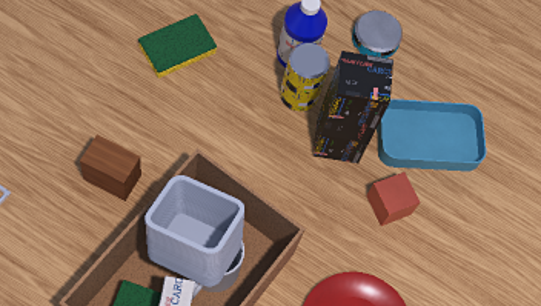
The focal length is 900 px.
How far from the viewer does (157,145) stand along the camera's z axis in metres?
1.459

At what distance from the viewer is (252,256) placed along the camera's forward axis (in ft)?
4.586

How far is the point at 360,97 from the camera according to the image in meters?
1.287

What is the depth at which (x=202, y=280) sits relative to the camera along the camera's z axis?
124.8 cm

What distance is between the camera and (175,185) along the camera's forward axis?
126.1 cm

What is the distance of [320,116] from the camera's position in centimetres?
146.5

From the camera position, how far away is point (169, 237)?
1.200 m

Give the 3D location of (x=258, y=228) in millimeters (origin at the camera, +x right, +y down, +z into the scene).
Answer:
(-18, 118, 1406)

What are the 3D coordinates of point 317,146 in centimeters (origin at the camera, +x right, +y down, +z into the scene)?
(7.5, -1.0, 144.9)

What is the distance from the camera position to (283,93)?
4.898ft

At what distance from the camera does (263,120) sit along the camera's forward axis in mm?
1500
